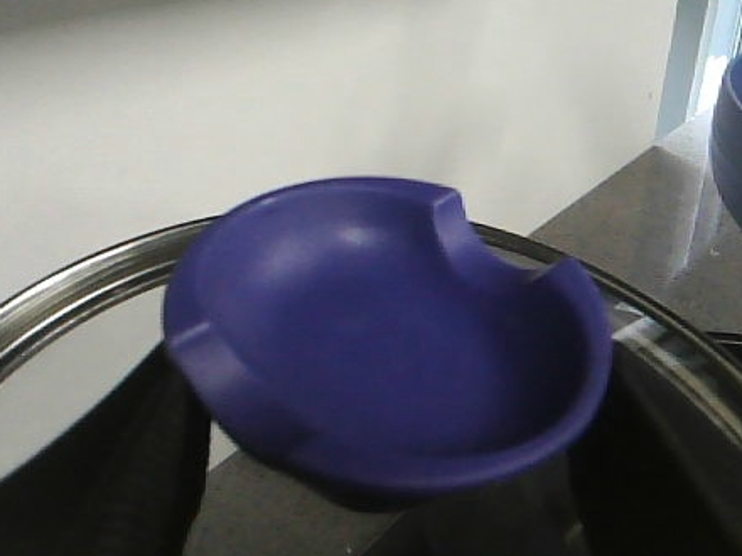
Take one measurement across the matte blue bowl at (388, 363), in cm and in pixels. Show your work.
Actual span ≈ 5.6 cm
Opposite edges: (166, 339), (609, 339)
Span in pixels = 609 - 166 = 443 px
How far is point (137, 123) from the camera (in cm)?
34.9
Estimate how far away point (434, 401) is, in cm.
11.2
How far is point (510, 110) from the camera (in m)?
0.608
